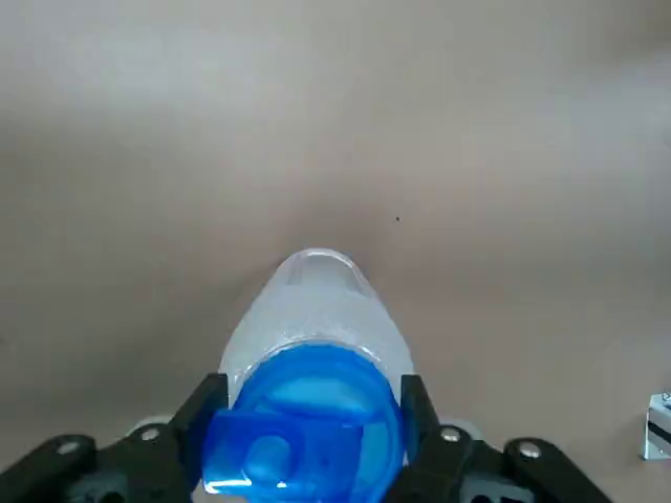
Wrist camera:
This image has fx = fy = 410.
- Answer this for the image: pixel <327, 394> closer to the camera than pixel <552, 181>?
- yes
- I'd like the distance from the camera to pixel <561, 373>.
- 418 millimetres
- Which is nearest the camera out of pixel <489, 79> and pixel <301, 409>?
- pixel <301, 409>
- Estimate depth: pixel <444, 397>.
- 413 millimetres
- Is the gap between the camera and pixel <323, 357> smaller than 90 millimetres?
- no
